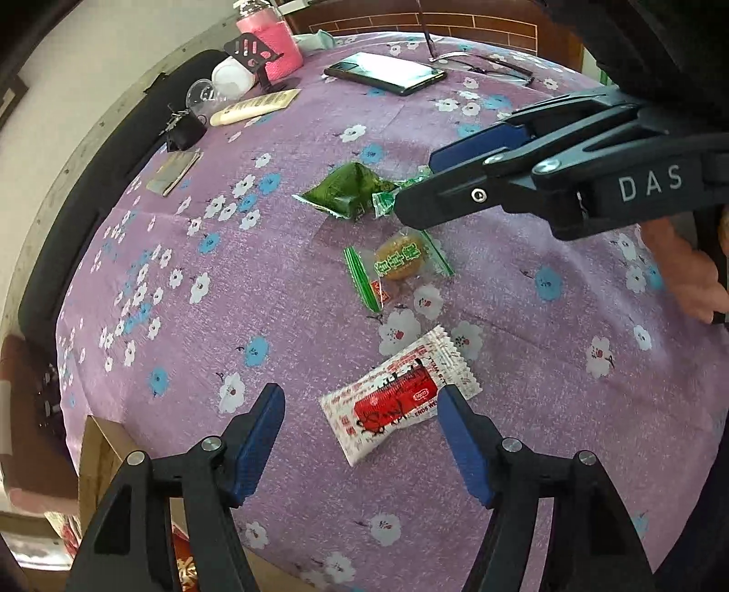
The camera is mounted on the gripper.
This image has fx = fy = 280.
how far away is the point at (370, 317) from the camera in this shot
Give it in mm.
154
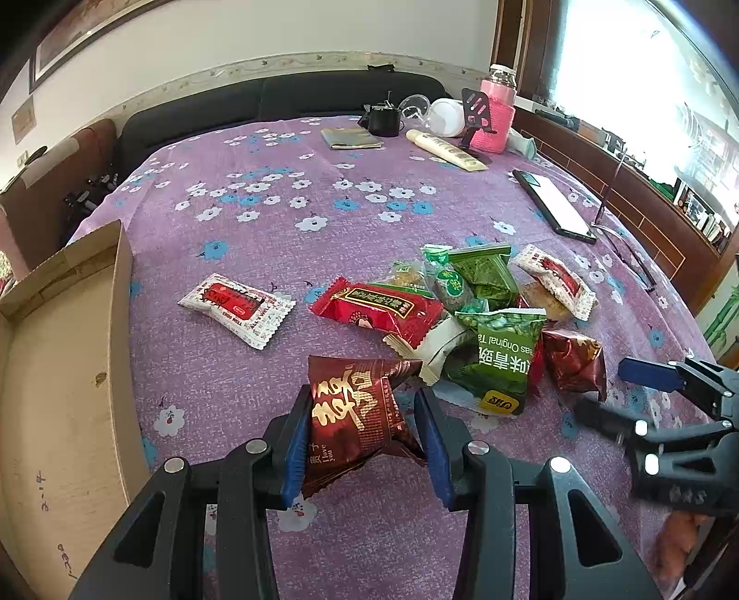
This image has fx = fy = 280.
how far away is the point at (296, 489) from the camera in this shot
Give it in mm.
74
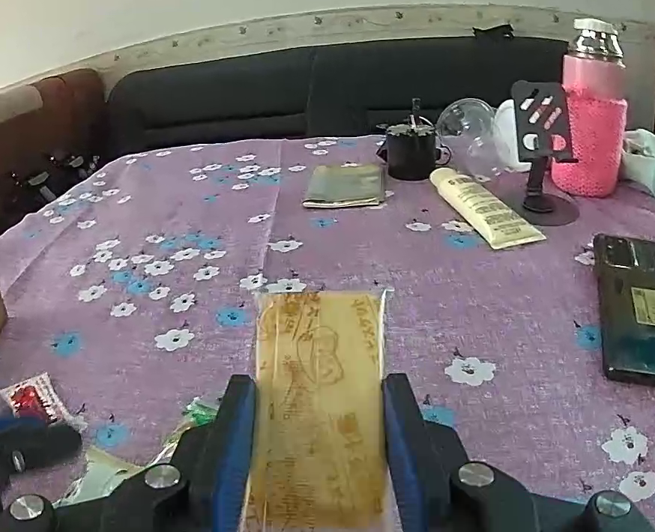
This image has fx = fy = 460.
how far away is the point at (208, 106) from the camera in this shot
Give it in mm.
1503
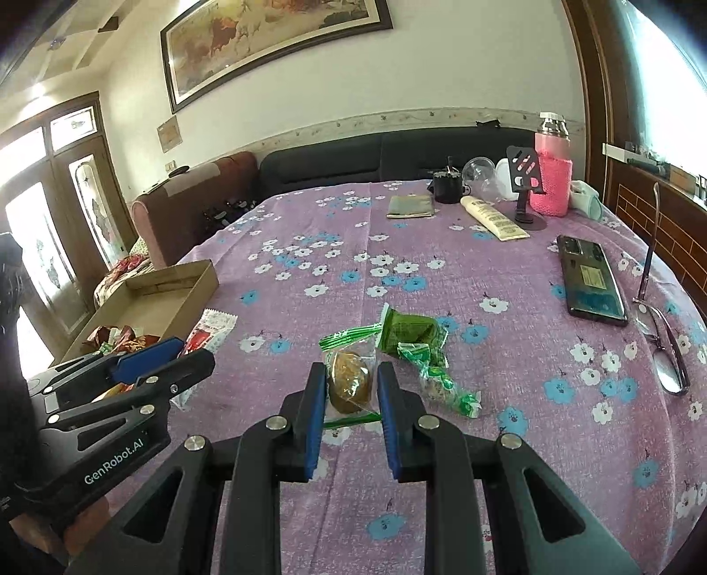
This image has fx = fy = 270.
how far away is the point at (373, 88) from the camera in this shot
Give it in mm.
1290
